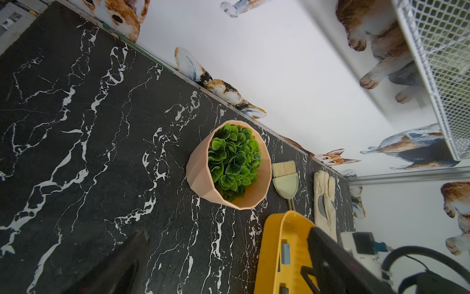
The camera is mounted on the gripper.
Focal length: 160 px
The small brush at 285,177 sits 17.3 inches from the gripper's fingertips.
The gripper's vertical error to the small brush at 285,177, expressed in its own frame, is 8.8 inches down.
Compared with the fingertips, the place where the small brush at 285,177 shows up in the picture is higher.
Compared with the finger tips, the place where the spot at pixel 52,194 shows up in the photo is higher.
